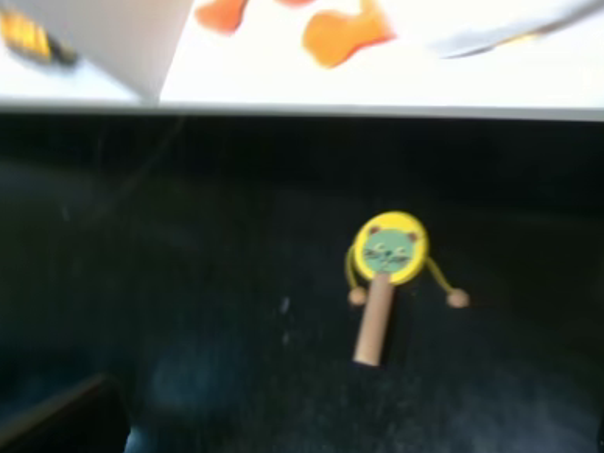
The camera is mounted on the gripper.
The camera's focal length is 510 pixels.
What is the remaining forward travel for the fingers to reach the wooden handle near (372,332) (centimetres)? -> 17.5
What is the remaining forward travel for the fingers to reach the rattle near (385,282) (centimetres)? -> 20.1
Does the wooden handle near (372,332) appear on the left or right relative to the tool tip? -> left
